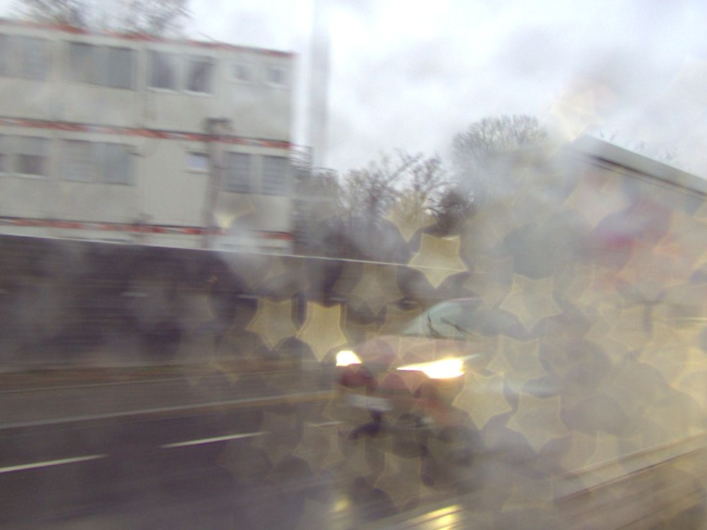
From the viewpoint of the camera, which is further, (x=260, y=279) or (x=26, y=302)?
(x=260, y=279)

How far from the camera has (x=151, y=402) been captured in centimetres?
840

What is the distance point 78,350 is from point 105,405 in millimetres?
3060

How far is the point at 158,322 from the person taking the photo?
11973mm

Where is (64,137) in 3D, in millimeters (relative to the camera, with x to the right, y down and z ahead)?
(-8543, -3635, 19908)

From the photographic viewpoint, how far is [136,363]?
1161 cm

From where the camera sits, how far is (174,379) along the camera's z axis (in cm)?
1034

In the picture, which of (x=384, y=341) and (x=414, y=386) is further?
(x=384, y=341)

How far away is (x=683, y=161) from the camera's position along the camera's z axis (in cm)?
659

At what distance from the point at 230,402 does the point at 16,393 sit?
274 centimetres

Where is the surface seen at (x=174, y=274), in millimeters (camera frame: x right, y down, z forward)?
(-3217, 158, 12251)

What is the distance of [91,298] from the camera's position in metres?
11.1

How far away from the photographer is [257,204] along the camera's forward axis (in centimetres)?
2195

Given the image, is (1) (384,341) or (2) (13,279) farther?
(2) (13,279)

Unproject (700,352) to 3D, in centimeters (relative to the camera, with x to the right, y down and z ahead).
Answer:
(283, 71, 614)

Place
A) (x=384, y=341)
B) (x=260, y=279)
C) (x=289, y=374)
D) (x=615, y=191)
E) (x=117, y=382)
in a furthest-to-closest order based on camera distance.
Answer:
(x=615, y=191) → (x=260, y=279) → (x=289, y=374) → (x=117, y=382) → (x=384, y=341)

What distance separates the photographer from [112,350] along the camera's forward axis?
1134cm

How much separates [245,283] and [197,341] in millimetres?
1529

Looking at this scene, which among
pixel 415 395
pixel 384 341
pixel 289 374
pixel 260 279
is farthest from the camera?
pixel 260 279

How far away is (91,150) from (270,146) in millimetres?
5512

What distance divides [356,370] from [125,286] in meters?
5.81

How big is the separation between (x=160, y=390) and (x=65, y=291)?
273 cm

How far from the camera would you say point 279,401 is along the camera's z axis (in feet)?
31.5
